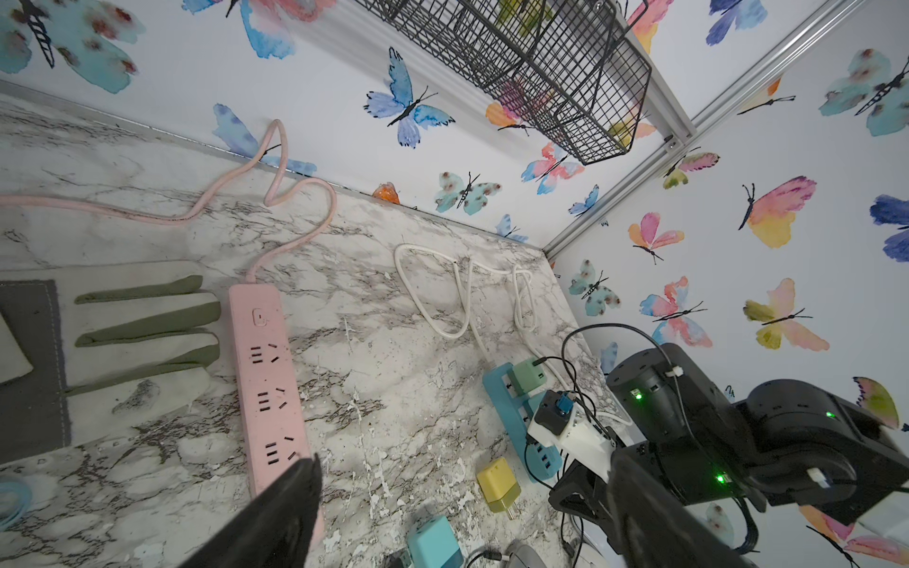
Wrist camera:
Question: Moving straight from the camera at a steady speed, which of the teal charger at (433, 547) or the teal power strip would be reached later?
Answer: the teal power strip

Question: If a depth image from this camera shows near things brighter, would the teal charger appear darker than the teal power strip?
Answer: no

